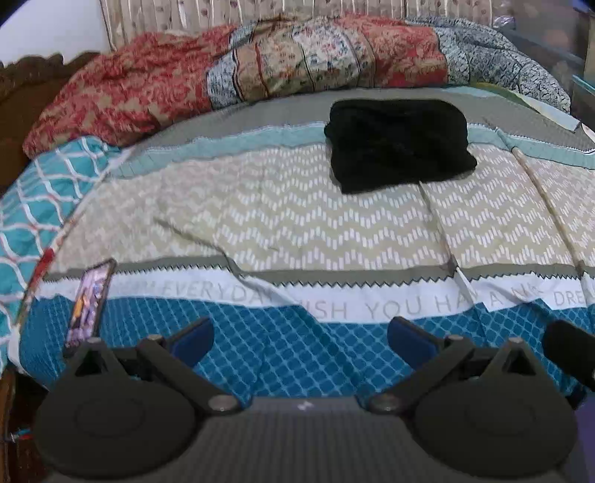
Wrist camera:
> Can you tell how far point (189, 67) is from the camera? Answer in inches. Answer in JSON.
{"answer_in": 27.2}
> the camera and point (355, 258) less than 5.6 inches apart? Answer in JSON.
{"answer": false}
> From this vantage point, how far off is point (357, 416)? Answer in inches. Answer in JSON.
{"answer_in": 2.0}
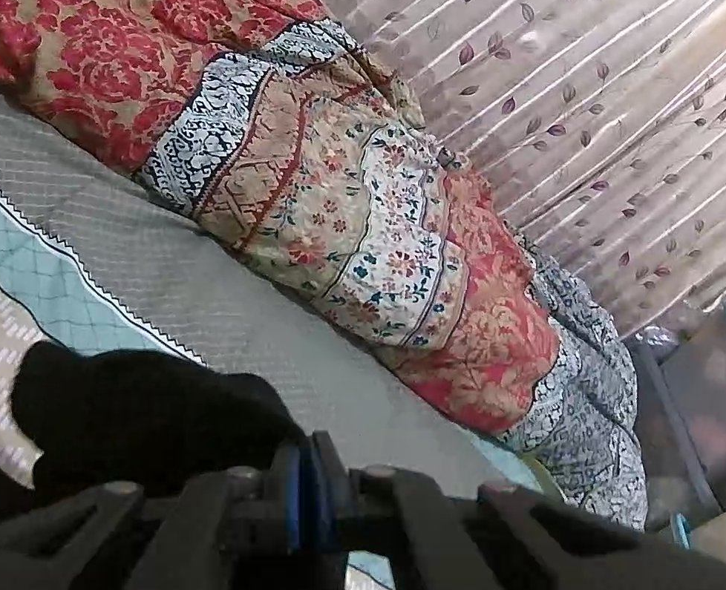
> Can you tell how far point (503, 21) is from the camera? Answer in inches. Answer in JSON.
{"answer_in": 42.2}
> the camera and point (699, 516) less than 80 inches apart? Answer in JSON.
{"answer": true}
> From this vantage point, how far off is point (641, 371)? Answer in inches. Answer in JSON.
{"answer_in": 53.9}
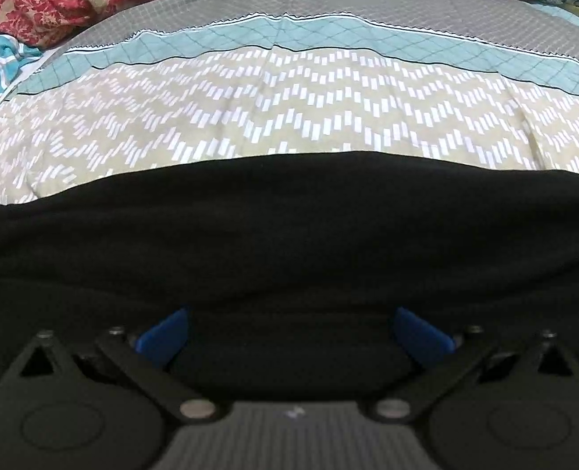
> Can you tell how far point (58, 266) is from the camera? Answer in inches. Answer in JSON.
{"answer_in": 5.7}
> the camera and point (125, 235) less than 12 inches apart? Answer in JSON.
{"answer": true}
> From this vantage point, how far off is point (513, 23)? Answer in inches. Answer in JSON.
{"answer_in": 12.1}
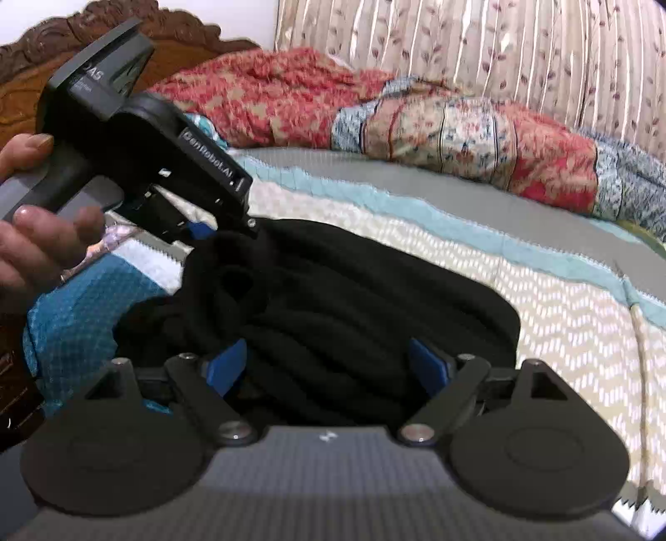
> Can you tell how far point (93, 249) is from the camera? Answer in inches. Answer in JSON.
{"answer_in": 13.3}
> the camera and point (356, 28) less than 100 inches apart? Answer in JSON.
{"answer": true}
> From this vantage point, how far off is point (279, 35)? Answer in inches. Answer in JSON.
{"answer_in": 48.2}
